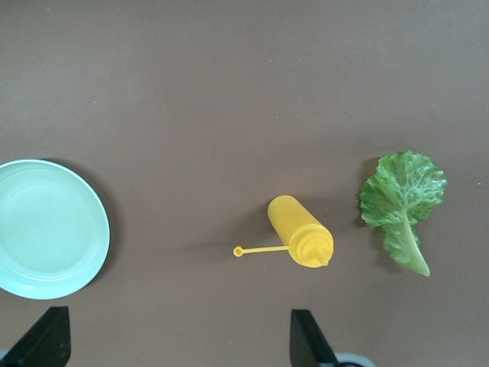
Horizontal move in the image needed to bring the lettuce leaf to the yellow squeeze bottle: left.
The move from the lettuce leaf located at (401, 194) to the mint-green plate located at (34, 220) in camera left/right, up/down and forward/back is 51 centimetres left, 4 centimetres down and 2 centimetres forward.
